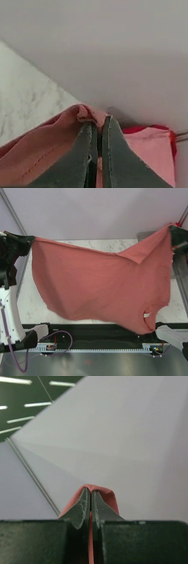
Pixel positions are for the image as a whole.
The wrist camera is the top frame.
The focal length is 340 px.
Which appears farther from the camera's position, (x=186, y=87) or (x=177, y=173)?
(x=177, y=173)

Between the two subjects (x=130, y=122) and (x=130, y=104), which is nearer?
(x=130, y=104)

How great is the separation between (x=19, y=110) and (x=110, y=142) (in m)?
0.735

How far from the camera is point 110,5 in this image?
713 millimetres

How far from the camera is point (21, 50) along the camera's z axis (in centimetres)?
86.3

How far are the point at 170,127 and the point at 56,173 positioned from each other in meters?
1.082

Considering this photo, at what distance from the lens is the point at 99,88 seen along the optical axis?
3.209 feet

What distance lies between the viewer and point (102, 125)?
13.0 centimetres

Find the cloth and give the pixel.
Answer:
(39, 153)

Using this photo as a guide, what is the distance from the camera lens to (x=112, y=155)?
9.9 cm

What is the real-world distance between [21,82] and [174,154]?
55.3cm

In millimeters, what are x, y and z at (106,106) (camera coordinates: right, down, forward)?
(38, 37, 1055)

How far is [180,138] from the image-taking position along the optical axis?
1.150m

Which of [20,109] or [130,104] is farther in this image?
[130,104]

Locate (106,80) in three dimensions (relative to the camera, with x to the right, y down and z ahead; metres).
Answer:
(0.036, -0.039, 0.937)

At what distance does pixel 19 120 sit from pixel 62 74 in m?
0.190

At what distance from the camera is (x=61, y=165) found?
0.092 m

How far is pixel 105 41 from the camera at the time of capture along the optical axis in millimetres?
807
